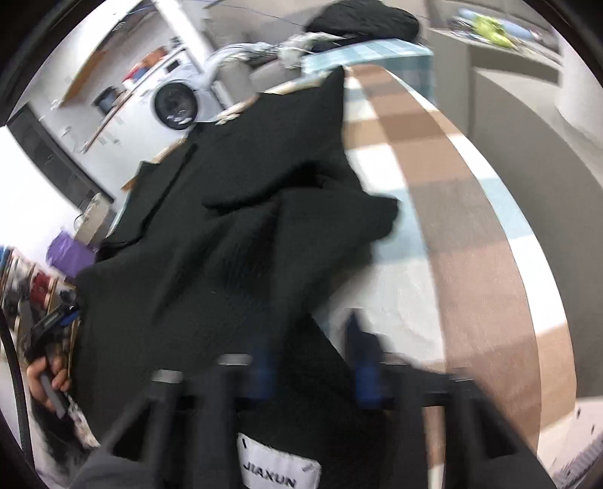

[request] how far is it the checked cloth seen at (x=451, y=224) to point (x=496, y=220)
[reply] 3.8 centimeters
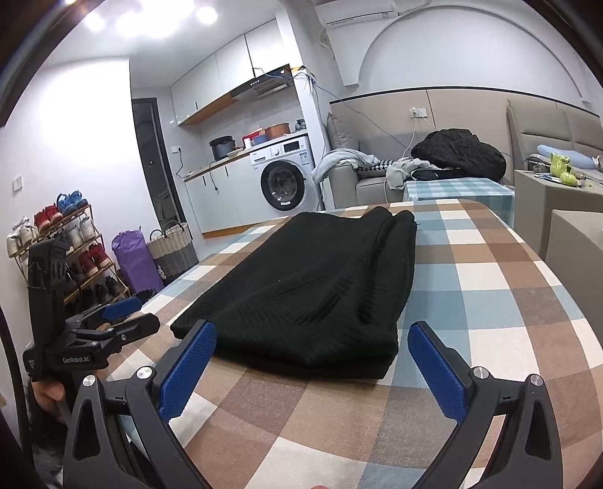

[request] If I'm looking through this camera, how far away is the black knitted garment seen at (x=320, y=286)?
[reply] 26.0 centimeters
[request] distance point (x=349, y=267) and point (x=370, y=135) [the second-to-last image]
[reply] 16.0 centimeters
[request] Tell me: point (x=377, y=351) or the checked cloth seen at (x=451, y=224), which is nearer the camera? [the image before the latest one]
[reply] point (x=377, y=351)
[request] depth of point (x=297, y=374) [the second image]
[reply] 18.5 centimeters
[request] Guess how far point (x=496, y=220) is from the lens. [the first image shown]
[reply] 13.0 centimeters
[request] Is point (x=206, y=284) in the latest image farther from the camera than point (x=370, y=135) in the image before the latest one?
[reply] yes
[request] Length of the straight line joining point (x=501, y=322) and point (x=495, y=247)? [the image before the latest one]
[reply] 5.1 centimeters
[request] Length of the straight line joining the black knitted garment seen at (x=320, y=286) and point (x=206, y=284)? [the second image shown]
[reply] 24.9 centimeters
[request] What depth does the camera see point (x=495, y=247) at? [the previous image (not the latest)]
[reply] 12.2 centimeters
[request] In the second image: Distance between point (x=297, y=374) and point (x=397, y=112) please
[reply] 267.3 centimeters
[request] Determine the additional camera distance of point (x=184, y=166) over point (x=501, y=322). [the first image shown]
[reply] 25.5 centimeters
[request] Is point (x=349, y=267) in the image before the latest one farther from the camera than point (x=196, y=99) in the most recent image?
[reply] no
